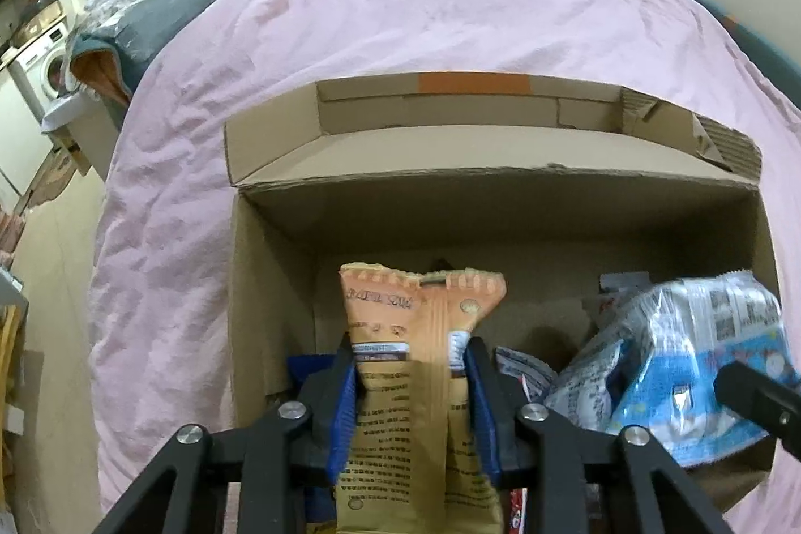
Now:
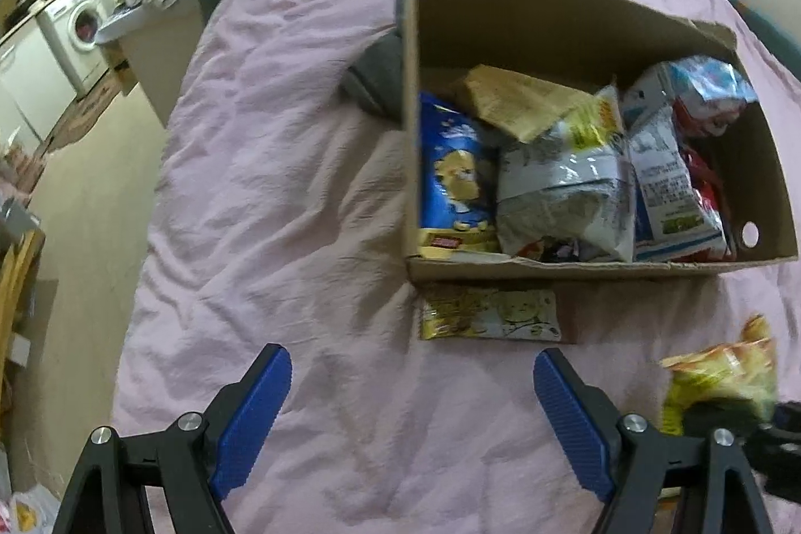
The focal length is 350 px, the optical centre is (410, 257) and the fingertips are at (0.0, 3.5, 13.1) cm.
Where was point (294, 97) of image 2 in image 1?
[199, 272]
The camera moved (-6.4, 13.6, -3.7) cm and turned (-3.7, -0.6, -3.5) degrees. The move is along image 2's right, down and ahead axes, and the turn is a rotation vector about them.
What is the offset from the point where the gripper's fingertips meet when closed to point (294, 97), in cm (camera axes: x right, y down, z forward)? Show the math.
Same point in image 1: (199, 272)
Lens distortion: too large to triangulate
Estimated depth ~ 29.0 cm
Right of the camera ~ -10.9 cm
Down from the camera ~ -15.0 cm
From the fingertips = (right, down, depth) - fingertips = (-10.9, -15.0, 29.0) - (0.0, 3.5, 13.1) = (-10.9, -18.5, 15.9) cm
If I closed now, would that point be between the fingertips? no
